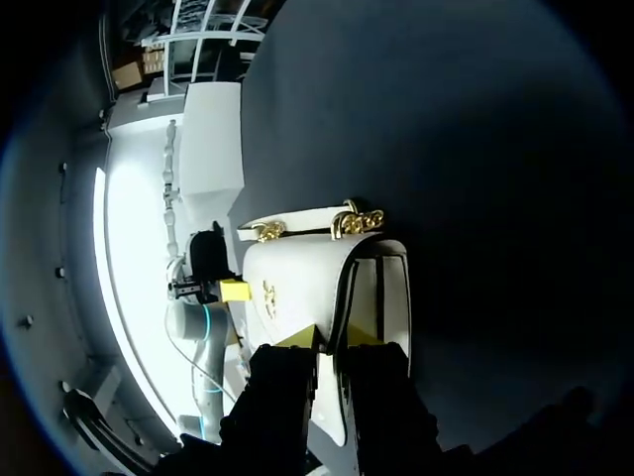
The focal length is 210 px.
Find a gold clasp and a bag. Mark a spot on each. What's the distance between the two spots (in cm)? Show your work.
Gold clasp: at (351, 222), depth ≈ 12.8 cm
Bag: at (322, 268), depth ≈ 11.2 cm
Difference in the image plane ≈ 3.1 cm
Depth difference = 12.8 - 11.2 = 1.6 cm
Distance = sqrt(difference in the image plane^2 + depth difference^2) = sqrt(3.1^2 + 1.6^2) = 3.5 cm
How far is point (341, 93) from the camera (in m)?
0.14
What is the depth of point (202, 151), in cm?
35.7
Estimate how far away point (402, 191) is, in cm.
11.2
